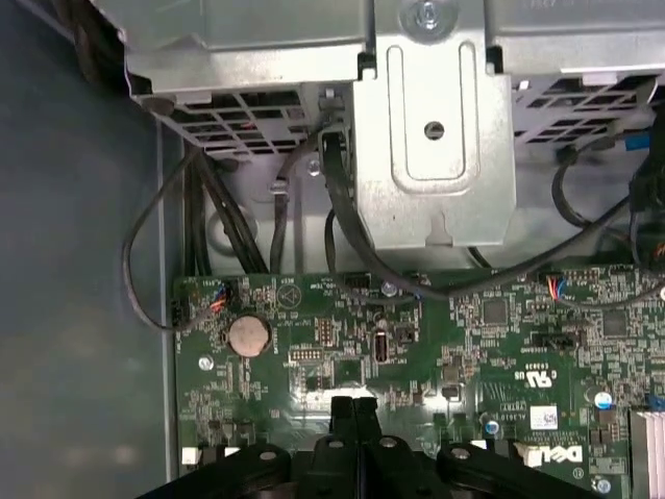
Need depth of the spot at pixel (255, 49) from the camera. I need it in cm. 13.1 centimetres
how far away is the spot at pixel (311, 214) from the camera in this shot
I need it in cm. 22.3 centimetres
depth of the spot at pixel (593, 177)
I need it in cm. 21.8 centimetres
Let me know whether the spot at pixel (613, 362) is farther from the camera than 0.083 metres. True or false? true
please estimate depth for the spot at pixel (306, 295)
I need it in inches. 8.2 inches
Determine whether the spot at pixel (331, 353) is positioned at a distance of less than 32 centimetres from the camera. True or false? true
